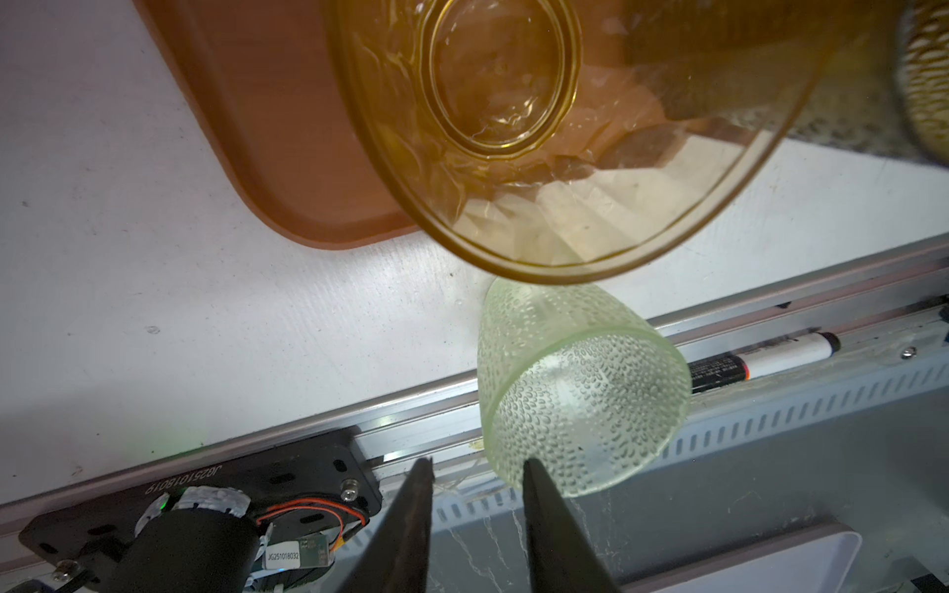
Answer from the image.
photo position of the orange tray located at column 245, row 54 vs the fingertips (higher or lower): Higher
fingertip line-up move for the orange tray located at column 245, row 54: Left by 80 millimetres, up by 105 millimetres
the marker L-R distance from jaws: Right by 161 millimetres
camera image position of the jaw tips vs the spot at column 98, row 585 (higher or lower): Higher
